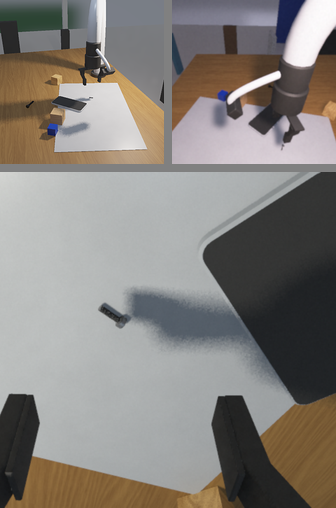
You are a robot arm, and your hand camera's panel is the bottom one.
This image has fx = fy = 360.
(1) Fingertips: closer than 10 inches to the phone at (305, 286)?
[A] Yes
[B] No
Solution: A
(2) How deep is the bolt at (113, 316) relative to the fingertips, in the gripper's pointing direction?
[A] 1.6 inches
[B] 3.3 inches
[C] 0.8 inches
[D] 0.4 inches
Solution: B
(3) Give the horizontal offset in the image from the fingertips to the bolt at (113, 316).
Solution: 0.3 inches to the left
